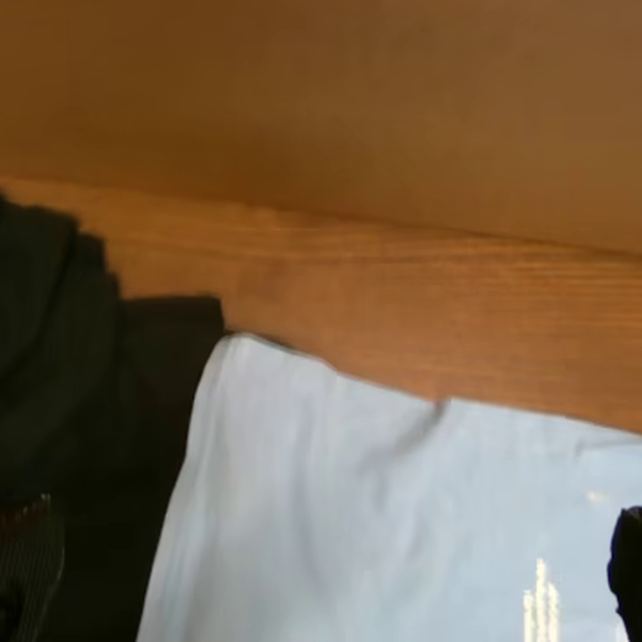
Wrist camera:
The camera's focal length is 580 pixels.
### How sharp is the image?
Rather blurry and soft.

### If I wanted my jaws lined up with the shirt seen at 391,519, how far would I slide sideways (centimetres)?
3.6cm right

### Tell me the along-axis distance from the gripper's tips to the shirt seen at 391,519. (in centimetres)
Approximately 22.0cm

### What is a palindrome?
A palindrome is a word or phrase that reads the same forwards and backwards.

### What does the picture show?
It shows a pale cloth and some dark fabric lying on a brown wooden surface.

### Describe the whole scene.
A pale bluish-white cloth with a small light-yellow print lies on a brown wooden surface, next to a pile of dark fabric on the left. A plain brown surface fills the top of the view. Dark parts, probably the gripper's, show at the lower left and right edges.

